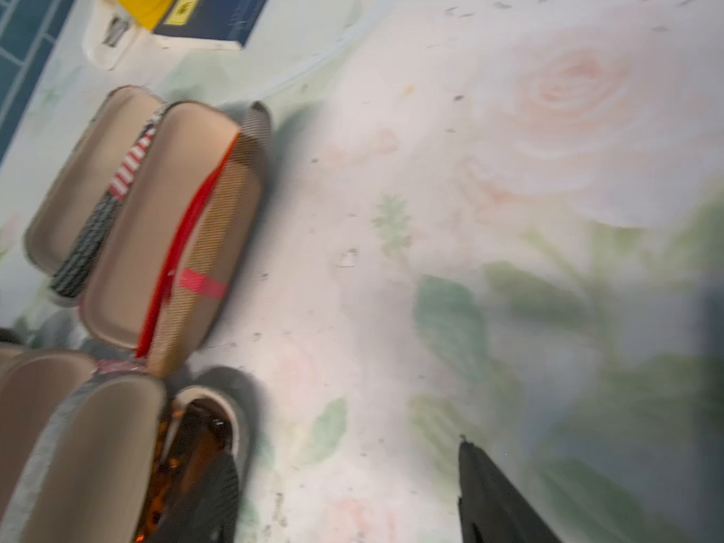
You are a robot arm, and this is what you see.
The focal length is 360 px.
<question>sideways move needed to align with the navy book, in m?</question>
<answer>Taken left-right from the claw, the navy book is located 0.124 meters left.</answer>
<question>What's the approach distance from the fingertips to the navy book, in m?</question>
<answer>Along the gripper's pointing direction, the navy book lies ahead of the fingertips by 0.326 meters.</answer>
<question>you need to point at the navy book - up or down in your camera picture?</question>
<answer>Judging by the wrist camera, the tool tip reaches alignment with the navy book by moving up.</answer>
